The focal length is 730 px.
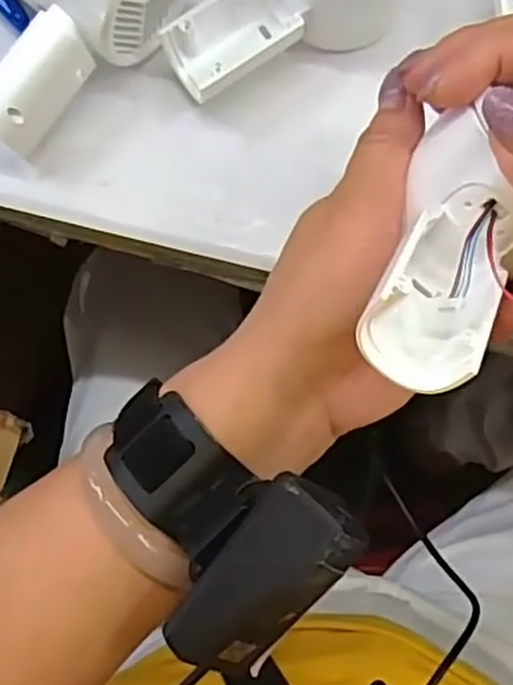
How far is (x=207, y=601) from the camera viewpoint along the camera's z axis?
0.235 m

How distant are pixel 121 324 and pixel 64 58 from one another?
272 mm

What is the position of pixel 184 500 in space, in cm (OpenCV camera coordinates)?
(-2.4, 5.3, 24.5)

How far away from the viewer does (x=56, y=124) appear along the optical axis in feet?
1.068

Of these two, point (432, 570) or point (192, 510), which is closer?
point (192, 510)

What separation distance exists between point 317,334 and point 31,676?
0.153 meters

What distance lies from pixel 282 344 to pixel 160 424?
1.97 inches

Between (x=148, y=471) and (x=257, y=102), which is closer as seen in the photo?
(x=148, y=471)

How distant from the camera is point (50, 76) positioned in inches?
12.03

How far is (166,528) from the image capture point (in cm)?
24.6

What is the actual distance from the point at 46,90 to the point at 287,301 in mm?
151

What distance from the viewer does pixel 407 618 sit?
1.217ft

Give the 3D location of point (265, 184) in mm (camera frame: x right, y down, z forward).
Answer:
(4, -71, 336)

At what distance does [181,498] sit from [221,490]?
14mm

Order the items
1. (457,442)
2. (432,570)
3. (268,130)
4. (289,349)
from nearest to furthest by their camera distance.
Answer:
(289,349) < (268,130) < (432,570) < (457,442)

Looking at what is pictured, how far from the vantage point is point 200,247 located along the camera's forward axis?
0.329 m

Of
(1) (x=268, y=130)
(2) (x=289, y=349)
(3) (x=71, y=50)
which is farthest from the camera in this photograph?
(1) (x=268, y=130)

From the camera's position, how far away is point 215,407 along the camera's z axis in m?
0.244

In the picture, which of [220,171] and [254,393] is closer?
[254,393]

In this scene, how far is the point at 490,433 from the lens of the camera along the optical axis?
0.858m

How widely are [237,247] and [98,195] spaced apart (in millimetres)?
66

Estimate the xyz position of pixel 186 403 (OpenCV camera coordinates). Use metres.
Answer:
(-0.024, 0.021, 0.250)

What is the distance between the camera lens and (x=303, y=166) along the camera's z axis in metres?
0.339
